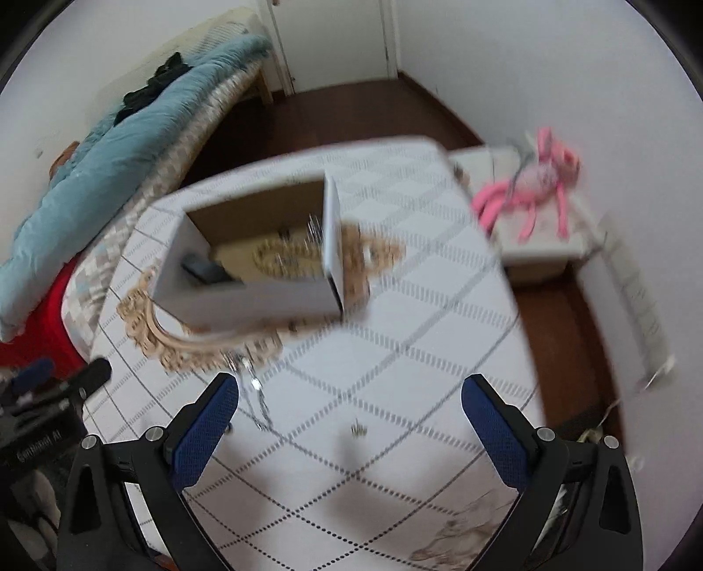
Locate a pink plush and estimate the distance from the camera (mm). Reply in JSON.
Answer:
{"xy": [532, 185], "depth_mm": 560}

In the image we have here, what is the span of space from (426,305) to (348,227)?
128 millimetres

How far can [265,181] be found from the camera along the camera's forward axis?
375 millimetres

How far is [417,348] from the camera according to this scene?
8.93 inches

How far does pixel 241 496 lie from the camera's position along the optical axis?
180mm

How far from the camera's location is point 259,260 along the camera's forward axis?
11.47 inches

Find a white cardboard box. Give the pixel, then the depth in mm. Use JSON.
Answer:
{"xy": [251, 299], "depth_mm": 216}

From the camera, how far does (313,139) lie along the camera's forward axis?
1.25 metres

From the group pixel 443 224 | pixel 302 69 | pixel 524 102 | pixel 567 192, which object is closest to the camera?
pixel 443 224

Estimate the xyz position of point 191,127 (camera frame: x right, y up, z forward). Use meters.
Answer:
(-0.514, 0.562, 0.643)

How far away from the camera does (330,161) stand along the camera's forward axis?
1.229 feet

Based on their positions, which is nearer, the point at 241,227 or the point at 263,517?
the point at 263,517

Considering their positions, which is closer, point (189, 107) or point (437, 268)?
point (437, 268)

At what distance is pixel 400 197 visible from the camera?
1.038ft

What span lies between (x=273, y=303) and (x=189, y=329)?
0.13m

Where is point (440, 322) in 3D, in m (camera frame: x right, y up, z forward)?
(0.083, -0.021, 0.235)

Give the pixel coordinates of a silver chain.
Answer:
(257, 398)

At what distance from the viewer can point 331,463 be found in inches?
7.49

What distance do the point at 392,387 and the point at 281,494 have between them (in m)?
0.13

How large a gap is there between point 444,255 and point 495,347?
107mm
